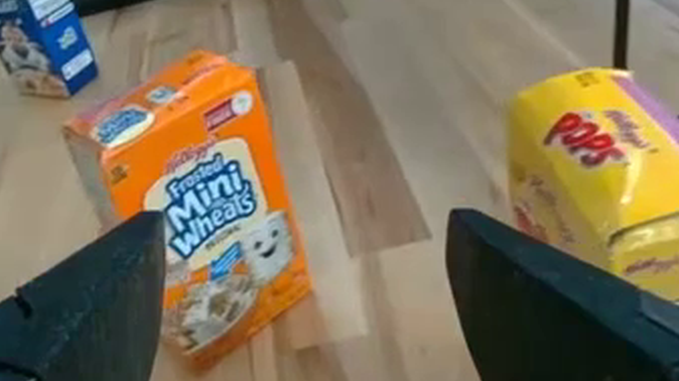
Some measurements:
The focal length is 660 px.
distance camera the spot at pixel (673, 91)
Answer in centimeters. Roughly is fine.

Approximately 42 centimeters.

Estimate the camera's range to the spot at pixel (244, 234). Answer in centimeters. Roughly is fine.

29 centimeters, roughly.

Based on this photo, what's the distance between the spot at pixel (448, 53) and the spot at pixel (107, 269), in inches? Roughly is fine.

Looks like 17 inches.

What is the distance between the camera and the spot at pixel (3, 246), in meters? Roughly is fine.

Depth: 0.39 meters.

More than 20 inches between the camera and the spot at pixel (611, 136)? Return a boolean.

False

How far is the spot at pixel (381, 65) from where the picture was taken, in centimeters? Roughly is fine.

I'd say 50 centimeters.

